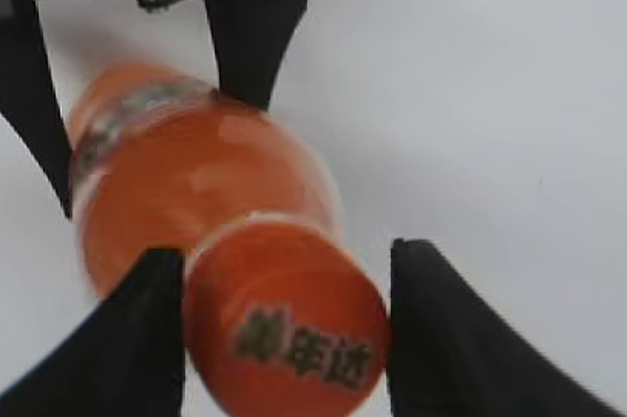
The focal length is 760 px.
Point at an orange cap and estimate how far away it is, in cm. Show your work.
Location: (286, 320)
Opposite edges: (216, 243), (350, 413)
Size in pixels = sqrt((350 - 216)**2 + (413 - 243)**2) = 216 px
True size ~ 3.3 cm
Depth = focal length * true size / size in pixels = 760 * 3.3 / 216 = 11.6 cm
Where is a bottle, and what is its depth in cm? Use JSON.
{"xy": [183, 167], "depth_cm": 16.4}
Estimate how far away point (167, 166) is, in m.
0.165
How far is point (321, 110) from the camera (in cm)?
37.6
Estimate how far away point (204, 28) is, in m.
0.350
